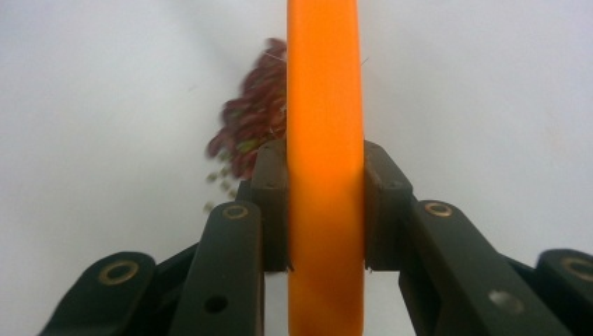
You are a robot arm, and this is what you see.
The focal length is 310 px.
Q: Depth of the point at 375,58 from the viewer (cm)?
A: 20.1 cm.
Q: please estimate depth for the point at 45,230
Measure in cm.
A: 16.6 cm.
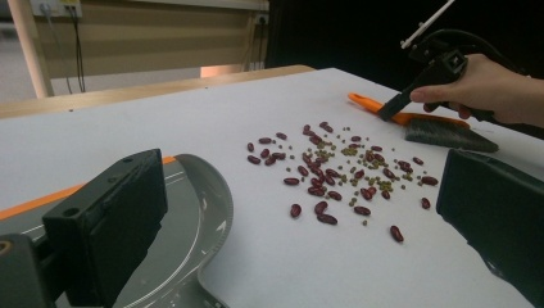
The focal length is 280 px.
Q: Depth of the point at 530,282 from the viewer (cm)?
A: 6.4 cm.
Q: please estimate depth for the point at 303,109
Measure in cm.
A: 46.0 cm.
